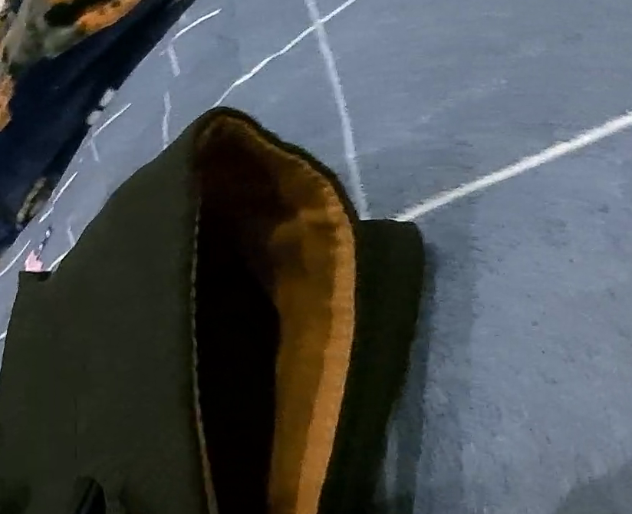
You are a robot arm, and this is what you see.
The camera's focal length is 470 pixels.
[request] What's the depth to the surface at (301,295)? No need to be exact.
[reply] 11 cm
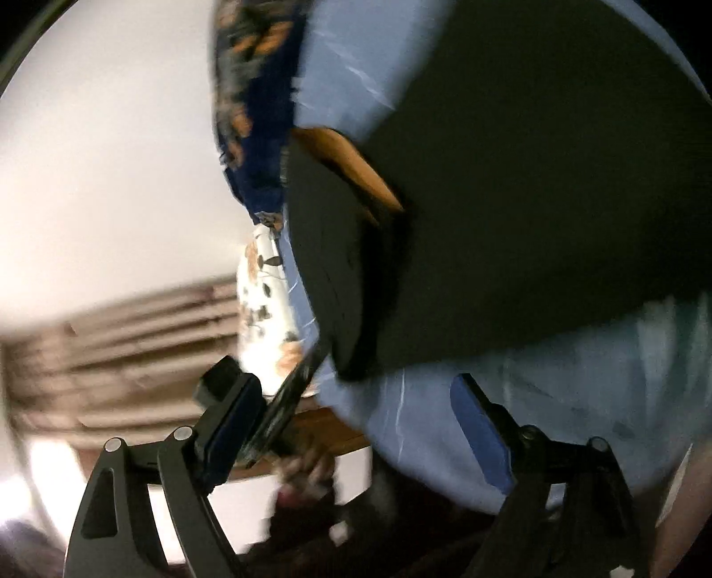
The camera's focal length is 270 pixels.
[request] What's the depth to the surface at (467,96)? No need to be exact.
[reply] 9 cm
